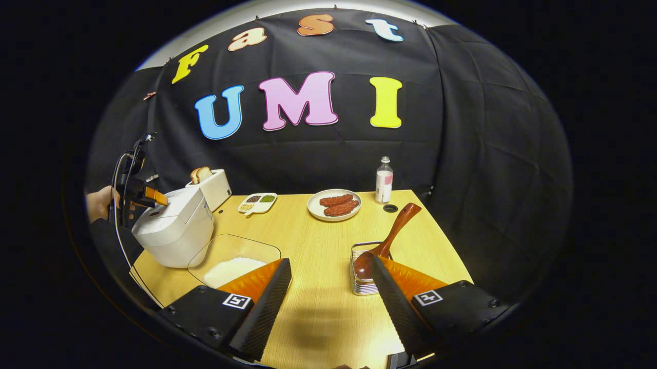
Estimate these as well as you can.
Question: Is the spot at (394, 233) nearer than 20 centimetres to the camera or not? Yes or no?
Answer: no

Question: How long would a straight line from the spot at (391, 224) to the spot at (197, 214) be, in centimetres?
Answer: 62.0

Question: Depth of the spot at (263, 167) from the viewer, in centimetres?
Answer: 79.3

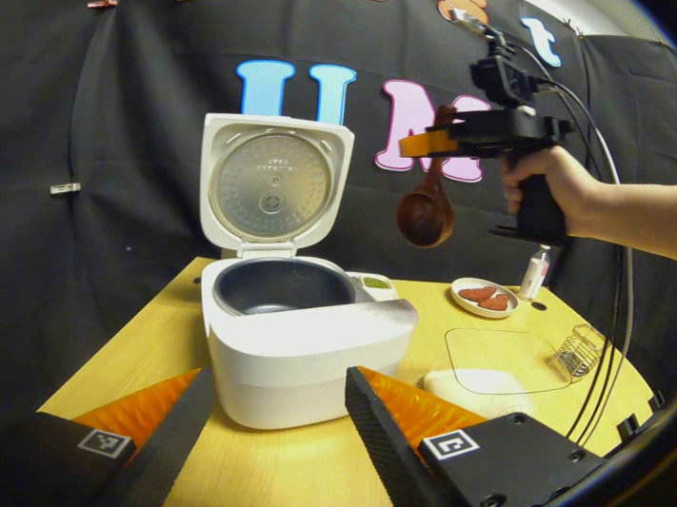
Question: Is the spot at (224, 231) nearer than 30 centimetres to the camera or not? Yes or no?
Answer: no

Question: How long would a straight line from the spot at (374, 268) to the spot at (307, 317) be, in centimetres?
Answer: 66.7

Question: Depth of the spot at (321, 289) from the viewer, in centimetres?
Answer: 51.0

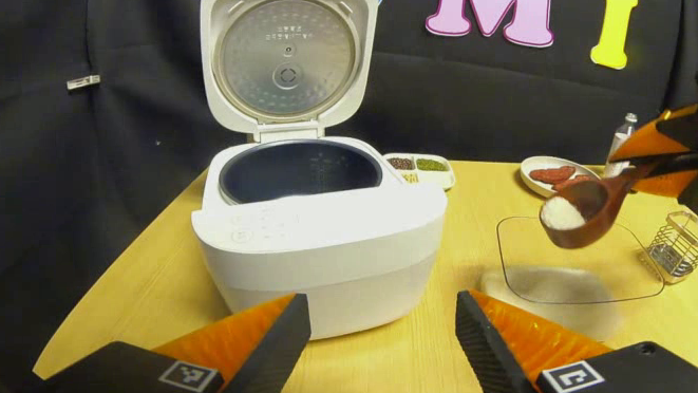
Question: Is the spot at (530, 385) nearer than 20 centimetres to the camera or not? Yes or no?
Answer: yes

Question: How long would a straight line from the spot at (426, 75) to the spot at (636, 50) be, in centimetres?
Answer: 69.9

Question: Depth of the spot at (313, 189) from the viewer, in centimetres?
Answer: 53.3

